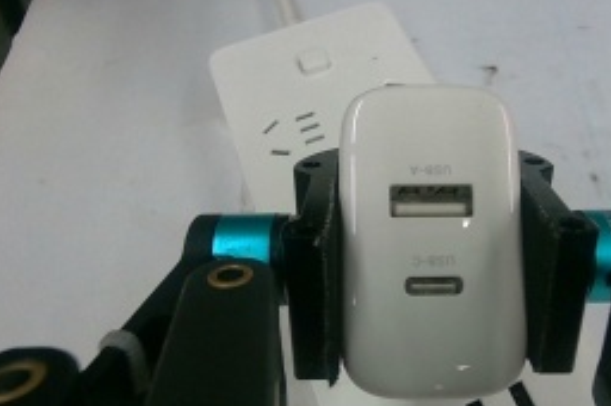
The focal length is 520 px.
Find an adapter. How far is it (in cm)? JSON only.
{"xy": [428, 156], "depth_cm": 9.9}
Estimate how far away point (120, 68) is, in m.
0.274
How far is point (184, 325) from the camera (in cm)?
6.6
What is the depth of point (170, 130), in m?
0.252
